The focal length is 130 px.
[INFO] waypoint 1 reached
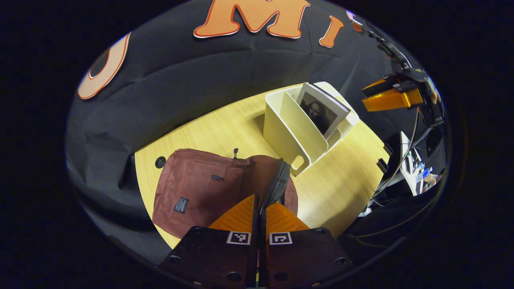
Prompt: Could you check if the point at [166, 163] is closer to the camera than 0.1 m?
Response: Nope

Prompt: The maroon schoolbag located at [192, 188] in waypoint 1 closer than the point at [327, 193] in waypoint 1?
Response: Yep

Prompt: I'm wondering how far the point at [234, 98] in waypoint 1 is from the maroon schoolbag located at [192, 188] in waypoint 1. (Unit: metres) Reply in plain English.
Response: approx 0.435 m

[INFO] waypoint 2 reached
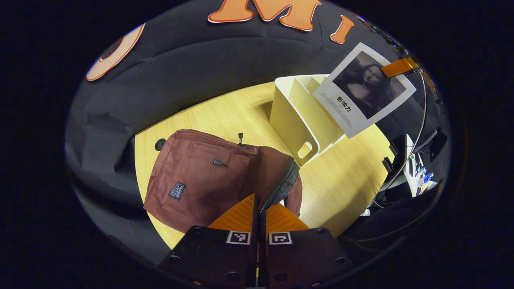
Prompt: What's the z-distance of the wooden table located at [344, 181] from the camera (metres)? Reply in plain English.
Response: Depth: 0.366 m.

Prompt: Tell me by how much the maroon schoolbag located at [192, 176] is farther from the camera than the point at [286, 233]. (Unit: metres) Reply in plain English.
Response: 0.218 m behind.

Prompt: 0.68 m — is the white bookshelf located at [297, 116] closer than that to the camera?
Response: Yep

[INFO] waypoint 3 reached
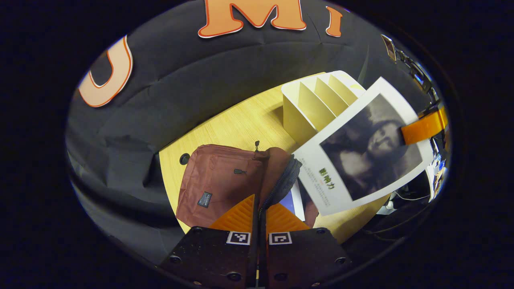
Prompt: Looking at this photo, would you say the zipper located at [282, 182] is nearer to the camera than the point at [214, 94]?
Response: Yep

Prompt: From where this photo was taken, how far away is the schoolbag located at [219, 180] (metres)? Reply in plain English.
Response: I'd estimate 0.335 m.

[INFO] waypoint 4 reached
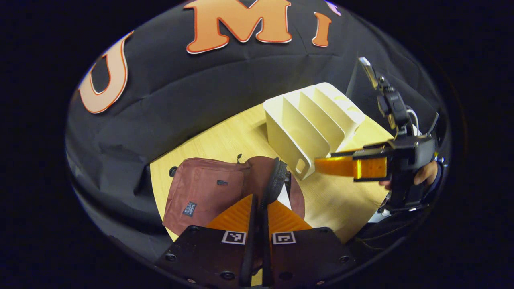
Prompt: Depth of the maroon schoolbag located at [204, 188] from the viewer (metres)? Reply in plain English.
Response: I'd estimate 0.329 m.

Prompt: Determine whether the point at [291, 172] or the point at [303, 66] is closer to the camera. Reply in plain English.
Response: The point at [291, 172] is the nearer one.

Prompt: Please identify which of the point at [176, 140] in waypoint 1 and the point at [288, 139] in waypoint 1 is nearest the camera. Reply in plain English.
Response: The point at [288, 139] in waypoint 1 is closer.

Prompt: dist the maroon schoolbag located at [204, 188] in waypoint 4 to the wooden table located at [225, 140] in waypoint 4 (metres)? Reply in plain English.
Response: That's roughly 0.258 m.

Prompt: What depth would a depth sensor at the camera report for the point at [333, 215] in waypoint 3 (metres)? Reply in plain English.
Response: I'd say 0.298 m.

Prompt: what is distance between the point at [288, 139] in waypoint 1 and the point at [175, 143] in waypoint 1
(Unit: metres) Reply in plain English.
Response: Best guess: 0.428 m.

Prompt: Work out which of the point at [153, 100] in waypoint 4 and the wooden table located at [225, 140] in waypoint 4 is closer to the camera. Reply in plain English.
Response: Looks like the point at [153, 100] in waypoint 4.

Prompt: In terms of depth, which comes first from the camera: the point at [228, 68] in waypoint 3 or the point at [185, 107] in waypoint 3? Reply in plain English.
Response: The point at [228, 68] in waypoint 3 is in front.

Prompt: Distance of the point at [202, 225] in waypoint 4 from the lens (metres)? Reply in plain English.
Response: Estimated at 0.264 m.

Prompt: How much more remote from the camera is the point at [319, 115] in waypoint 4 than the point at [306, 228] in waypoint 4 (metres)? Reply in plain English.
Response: 0.304 m behind.

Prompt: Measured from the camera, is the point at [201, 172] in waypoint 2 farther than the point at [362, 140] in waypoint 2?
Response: Nope

